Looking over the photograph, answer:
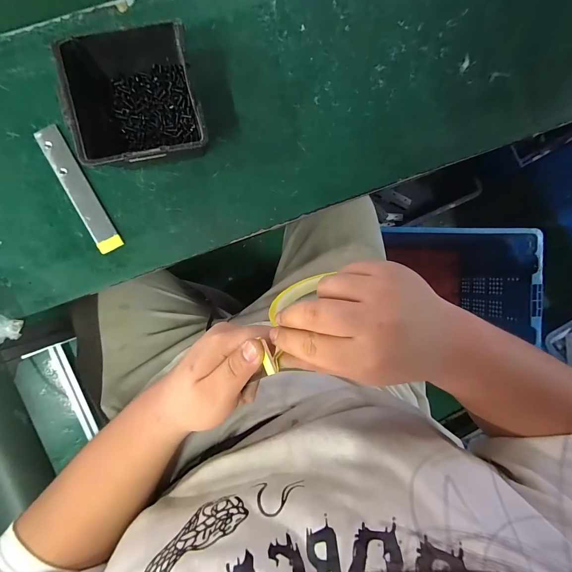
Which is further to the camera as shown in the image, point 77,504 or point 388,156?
point 388,156

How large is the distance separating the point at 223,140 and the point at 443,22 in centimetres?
29.8

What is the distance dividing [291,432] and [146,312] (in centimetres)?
36.2

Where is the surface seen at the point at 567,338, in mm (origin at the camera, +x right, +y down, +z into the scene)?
(1077, 202, 1158)

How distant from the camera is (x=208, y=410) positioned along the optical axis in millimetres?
221

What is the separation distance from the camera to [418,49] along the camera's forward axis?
360mm

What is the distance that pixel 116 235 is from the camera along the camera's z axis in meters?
0.340

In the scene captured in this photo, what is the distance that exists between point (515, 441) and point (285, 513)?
0.662ft

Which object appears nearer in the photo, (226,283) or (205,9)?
(205,9)

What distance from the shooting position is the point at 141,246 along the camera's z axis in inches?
13.57

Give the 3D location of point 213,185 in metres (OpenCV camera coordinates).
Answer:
(-0.083, -0.116, 0.347)

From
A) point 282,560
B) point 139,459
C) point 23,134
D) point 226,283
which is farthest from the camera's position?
point 226,283

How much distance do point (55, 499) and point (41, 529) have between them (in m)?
0.021

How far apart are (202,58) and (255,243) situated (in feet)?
2.573

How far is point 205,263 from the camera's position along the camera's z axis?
3.510ft

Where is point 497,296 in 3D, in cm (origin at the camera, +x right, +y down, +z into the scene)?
(68.4, 3.5, 97.9)

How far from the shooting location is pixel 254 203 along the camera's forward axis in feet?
1.156

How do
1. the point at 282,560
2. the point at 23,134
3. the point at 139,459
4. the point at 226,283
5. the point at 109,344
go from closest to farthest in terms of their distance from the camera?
the point at 282,560 < the point at 139,459 < the point at 23,134 < the point at 109,344 < the point at 226,283

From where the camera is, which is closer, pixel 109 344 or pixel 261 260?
pixel 109 344

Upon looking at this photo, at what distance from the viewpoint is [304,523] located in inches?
8.11

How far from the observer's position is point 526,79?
37.2 centimetres

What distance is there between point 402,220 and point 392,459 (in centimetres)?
105.1

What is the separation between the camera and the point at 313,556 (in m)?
0.192
